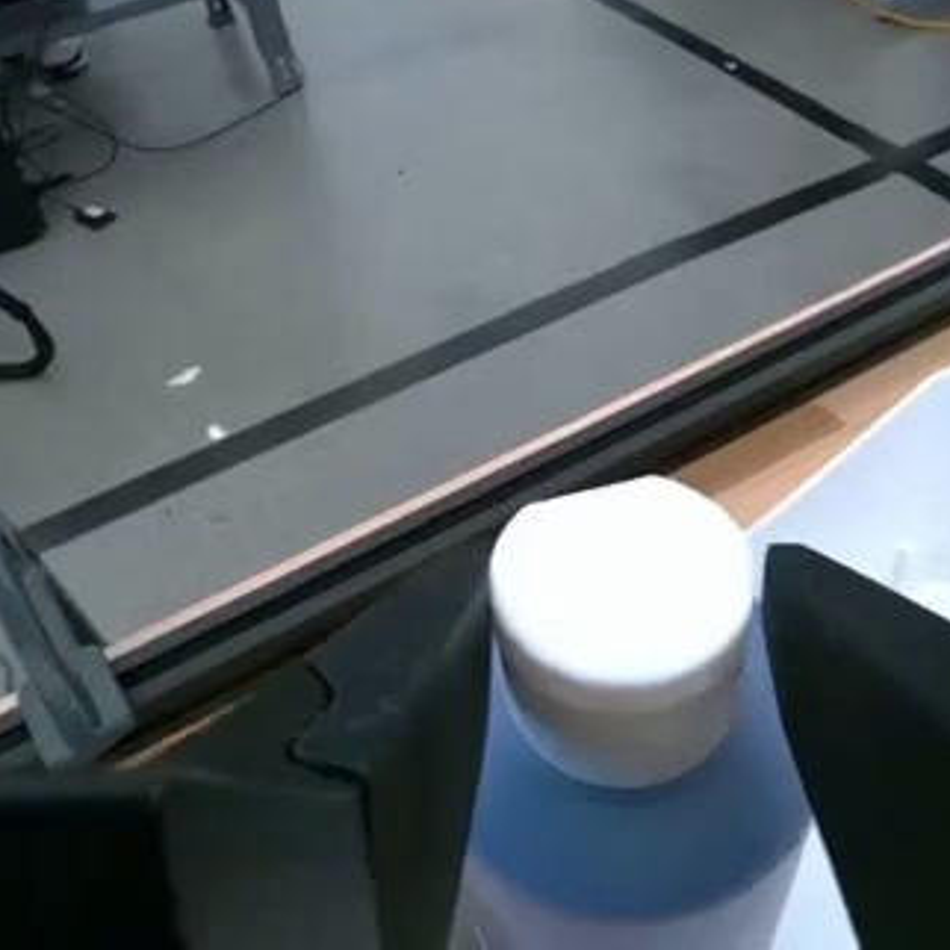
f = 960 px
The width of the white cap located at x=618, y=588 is 2.4cm.
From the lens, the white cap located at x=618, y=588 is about 9.1cm away.
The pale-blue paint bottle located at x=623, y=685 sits 8.5cm from the camera.
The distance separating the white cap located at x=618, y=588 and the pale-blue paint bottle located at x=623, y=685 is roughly 1.0cm.
